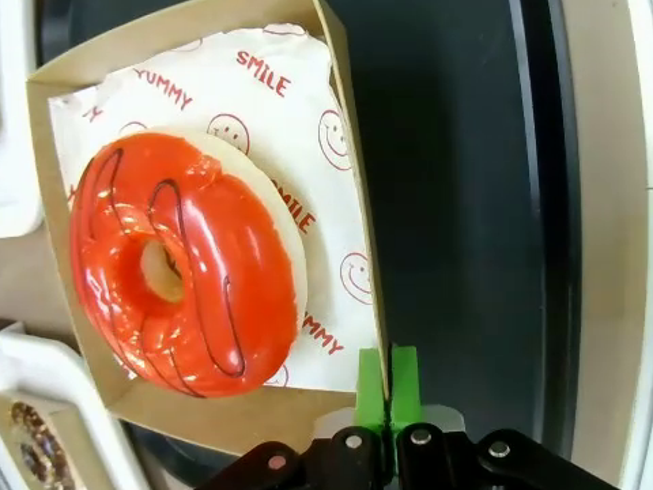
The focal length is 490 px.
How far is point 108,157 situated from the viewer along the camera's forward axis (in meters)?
0.144

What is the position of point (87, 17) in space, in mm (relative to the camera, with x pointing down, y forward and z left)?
(-129, 238, 138)

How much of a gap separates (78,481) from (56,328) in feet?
0.426

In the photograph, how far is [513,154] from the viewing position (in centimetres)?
17.7

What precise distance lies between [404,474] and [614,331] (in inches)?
5.26

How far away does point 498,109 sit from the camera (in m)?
0.175

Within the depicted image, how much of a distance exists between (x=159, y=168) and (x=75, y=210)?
4.4 cm

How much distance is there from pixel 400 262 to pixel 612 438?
0.424ft

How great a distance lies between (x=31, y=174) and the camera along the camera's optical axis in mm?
266

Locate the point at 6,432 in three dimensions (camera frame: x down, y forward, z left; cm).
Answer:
(17.6, 37.1, 30.2)

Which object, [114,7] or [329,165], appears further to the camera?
[114,7]

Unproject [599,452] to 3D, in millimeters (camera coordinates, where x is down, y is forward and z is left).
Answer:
(97, 189, -124)

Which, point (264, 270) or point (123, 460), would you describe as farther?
point (123, 460)

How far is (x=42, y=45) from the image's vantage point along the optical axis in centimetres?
24.3

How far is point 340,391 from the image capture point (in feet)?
0.542

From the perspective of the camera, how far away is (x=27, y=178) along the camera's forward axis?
0.898ft

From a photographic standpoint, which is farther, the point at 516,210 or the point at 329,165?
the point at 516,210

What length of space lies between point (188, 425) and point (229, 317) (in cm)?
7.4

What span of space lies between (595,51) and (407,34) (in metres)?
0.073

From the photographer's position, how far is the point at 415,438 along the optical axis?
9.9 cm

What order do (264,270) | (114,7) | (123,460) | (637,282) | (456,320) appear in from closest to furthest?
(264,270) → (637,282) → (456,320) → (114,7) → (123,460)

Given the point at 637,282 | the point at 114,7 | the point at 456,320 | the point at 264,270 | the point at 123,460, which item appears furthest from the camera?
the point at 123,460

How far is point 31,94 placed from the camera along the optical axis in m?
0.166
